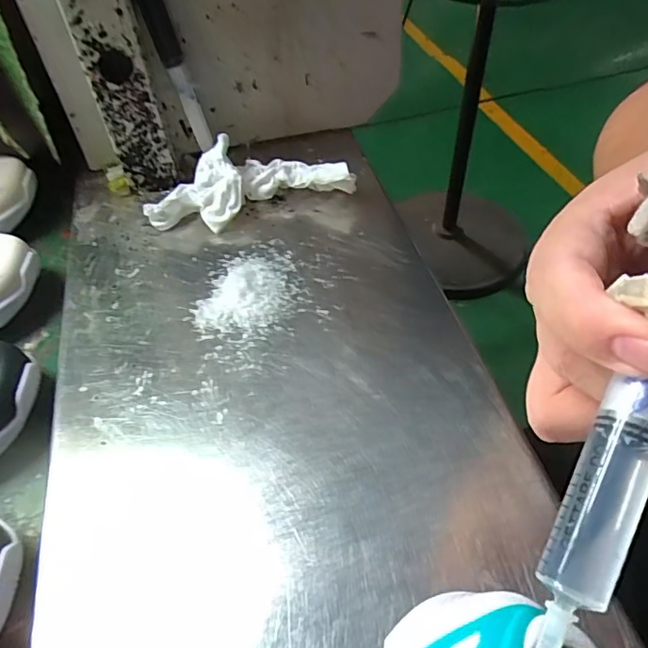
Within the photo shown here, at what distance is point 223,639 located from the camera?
0.211 metres

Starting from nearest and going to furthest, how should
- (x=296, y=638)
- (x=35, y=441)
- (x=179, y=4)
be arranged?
(x=296, y=638) < (x=35, y=441) < (x=179, y=4)

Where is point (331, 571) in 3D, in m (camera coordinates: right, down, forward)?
(0.003, 0.108, 0.229)

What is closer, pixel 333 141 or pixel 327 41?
pixel 327 41

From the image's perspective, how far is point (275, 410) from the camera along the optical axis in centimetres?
28.2

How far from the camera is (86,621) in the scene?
22.0 centimetres

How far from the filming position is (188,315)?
0.326m

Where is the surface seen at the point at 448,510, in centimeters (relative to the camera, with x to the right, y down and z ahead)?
(5.8, 8.7, 24.5)

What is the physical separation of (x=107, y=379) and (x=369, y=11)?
0.320 meters

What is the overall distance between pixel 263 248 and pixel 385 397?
14.4cm

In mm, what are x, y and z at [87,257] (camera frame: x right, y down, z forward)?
(-163, -46, 362)

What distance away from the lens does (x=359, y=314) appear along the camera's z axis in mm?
324

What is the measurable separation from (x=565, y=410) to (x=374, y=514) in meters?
0.108

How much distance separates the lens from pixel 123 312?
0.330 meters

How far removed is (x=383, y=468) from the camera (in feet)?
0.847

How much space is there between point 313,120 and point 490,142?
1134mm

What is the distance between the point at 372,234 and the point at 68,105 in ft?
0.794

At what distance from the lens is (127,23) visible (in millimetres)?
322

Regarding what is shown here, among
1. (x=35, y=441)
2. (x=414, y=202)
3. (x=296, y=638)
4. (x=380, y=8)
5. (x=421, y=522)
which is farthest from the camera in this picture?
(x=414, y=202)

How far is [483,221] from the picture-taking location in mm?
1328

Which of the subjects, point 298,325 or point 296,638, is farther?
point 298,325

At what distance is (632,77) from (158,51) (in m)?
2.034

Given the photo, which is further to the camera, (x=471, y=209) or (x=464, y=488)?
(x=471, y=209)
